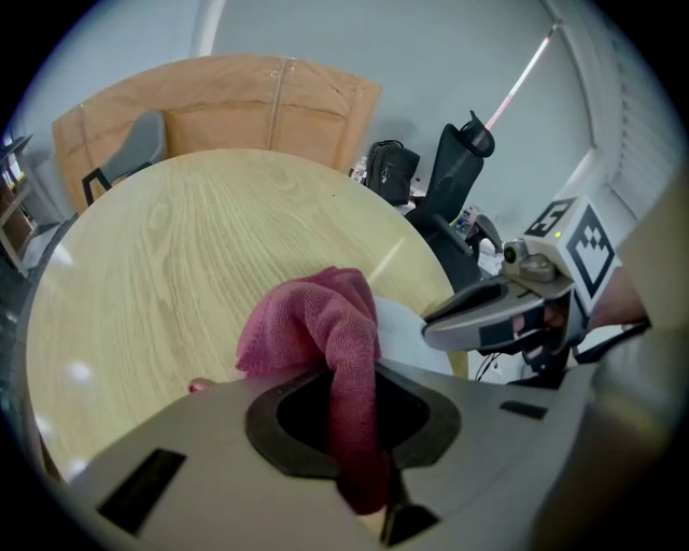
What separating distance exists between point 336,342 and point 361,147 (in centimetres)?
110.4

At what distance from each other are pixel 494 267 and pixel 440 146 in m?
1.166

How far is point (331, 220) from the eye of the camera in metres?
0.220

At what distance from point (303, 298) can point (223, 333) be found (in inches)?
2.75

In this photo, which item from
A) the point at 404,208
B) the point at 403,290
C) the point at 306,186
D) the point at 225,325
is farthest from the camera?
the point at 404,208

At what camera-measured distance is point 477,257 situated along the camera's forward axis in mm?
932

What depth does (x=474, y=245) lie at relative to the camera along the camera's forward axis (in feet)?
3.121

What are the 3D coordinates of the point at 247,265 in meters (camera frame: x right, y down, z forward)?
(-0.091, -0.010, 0.136)

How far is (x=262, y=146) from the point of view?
576 millimetres

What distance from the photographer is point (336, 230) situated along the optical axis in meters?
0.211

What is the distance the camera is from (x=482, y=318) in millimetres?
104

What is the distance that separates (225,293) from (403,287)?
0.189m

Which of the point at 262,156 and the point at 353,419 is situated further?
the point at 262,156

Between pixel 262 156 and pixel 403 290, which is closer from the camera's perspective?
pixel 403 290

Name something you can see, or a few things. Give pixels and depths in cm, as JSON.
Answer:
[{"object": "pink-red terry cloth", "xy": [323, 324], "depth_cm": 8.8}]

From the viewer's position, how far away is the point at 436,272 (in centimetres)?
24.9

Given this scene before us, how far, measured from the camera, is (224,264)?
0.127m

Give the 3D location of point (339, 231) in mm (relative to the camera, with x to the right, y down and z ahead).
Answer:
(-8, -59, 212)
